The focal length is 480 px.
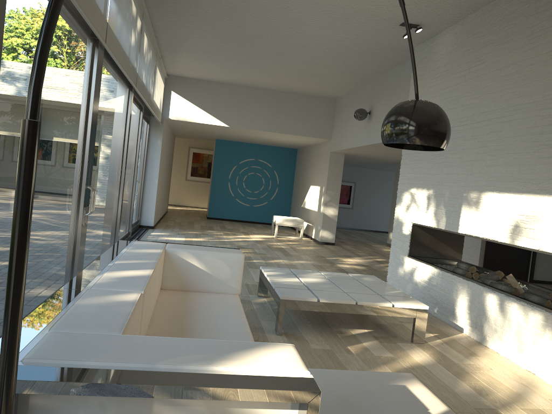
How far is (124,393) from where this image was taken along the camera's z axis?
1132mm

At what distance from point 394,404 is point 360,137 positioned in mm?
6693

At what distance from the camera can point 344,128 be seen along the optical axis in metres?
9.15

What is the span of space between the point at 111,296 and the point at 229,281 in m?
1.46

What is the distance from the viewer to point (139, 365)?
1239mm

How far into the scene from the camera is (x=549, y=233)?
3420 mm

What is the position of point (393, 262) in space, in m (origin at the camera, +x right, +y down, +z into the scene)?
(1.46, 0.77, 5.96)

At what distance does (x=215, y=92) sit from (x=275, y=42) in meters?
3.34

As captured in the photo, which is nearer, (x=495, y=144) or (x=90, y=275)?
(x=90, y=275)

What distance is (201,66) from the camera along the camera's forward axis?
8.31m

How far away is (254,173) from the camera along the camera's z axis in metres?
13.2

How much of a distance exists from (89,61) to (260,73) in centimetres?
506

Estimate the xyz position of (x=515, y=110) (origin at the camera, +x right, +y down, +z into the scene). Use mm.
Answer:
(1976, -747, 3943)

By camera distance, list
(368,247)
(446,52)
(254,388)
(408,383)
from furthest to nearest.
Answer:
(368,247), (446,52), (408,383), (254,388)

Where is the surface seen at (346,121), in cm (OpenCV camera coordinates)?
(134, -151, 907)

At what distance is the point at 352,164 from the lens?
44.2ft

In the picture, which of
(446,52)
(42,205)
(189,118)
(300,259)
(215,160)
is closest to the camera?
(42,205)

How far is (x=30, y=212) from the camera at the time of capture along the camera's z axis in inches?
28.1

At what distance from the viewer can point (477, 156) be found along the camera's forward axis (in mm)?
4395

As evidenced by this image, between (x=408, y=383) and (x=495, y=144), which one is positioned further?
(x=495, y=144)

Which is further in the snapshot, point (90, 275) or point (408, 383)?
point (90, 275)

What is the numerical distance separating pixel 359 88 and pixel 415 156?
3.23 m

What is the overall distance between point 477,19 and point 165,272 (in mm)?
3789
